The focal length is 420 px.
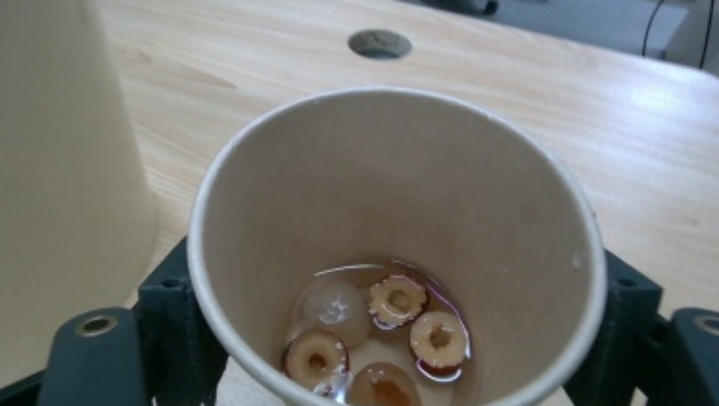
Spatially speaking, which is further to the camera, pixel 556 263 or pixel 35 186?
pixel 35 186

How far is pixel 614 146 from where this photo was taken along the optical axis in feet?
0.851

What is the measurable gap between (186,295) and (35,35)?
0.266 feet

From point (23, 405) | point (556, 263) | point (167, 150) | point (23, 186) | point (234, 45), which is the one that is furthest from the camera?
point (234, 45)

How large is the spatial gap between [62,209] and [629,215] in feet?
0.822

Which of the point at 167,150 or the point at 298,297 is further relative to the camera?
the point at 167,150

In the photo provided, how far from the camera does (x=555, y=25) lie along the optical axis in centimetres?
173.3

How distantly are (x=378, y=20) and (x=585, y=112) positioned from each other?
0.583 ft

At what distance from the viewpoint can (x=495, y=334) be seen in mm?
100

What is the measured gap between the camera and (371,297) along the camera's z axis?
0.144m

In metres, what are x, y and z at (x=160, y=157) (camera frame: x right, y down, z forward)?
(-0.109, -0.025, 0.223)

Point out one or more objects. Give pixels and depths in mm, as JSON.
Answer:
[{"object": "paper cup", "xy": [397, 269], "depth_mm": 154}]

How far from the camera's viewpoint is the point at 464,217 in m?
0.112

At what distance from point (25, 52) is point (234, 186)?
66mm

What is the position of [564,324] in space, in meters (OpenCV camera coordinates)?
(0.034, 0.020, 0.071)

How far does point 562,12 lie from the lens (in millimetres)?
1821

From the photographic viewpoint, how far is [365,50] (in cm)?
31.8

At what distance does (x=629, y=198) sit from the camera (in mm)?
229
